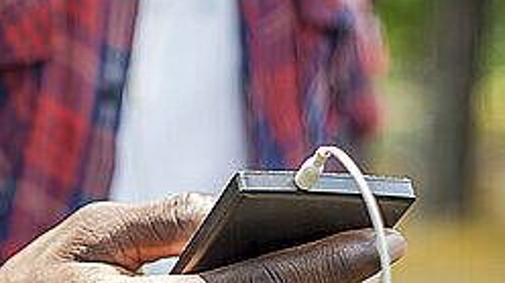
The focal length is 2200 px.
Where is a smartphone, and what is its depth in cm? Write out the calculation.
Pixel: (286, 214)
Edge pixels: (180, 255), (412, 184)
Size in the image = √((412 − 180)² + (255 − 184)²) = 243 px
Physical size ≈ 9.2 cm
Distance from the camera = focal length × physical size ÷ size in the image = 2200 × 9.2 ÷ 243 = 83.3 cm
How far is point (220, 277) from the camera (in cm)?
83.0
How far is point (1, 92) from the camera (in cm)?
101.9
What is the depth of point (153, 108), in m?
1.065
